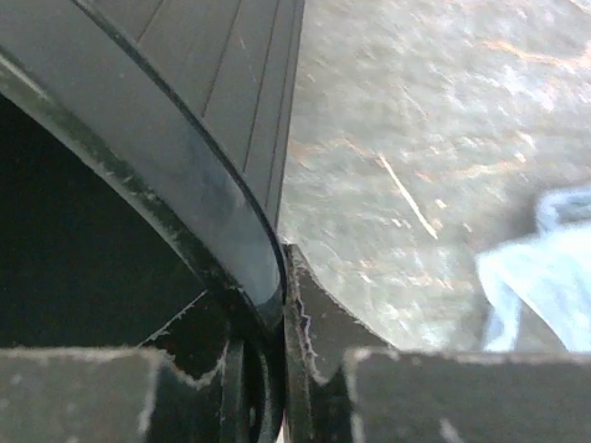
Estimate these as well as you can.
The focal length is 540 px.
i need the depth for the surface at (380, 53)
No need to be exact. Say it as you would aloud.
Answer:
Thirty-nine centimetres
i need the depth for the surface at (3, 72)
No need to be exact. Say it as you would aloud.
Answer:
Six centimetres
i need the depth for the surface at (518, 266)
No need to be exact. Say it as you would aloud.
Answer:
Thirty-two centimetres
i need the depth for the surface at (314, 330)
No need to be exact. Say it as you would aloud.
Answer:
Nine centimetres
i need the depth for the surface at (421, 41)
No need to be exact. Say it as you would aloud.
Answer:
Forty centimetres
i need the depth for the surface at (67, 324)
No need to be exact. Say it as you would aloud.
Answer:
Twenty centimetres
